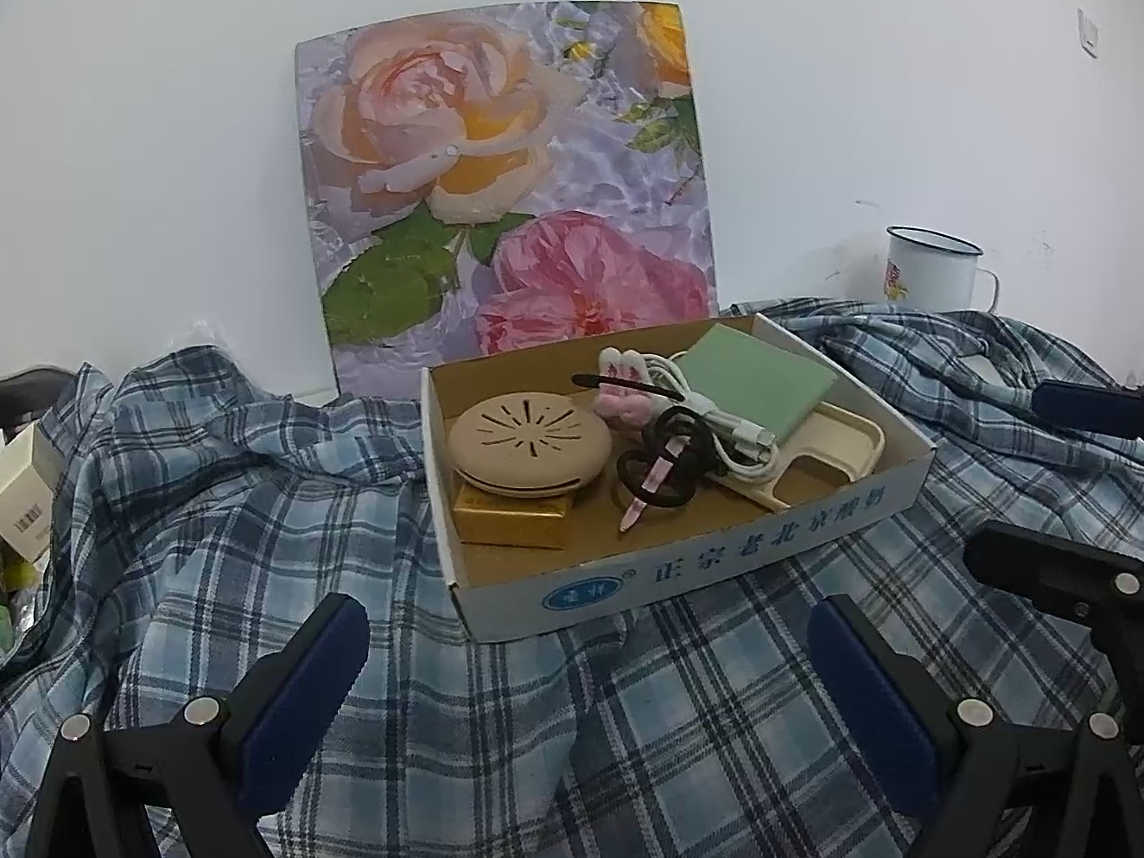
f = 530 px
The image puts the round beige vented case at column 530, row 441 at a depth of 255 millimetres.
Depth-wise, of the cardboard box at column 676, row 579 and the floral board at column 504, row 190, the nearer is the cardboard box.
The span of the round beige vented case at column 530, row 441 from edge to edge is 79 millimetres.
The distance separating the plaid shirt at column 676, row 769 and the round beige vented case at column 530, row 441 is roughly 161 millimetres.
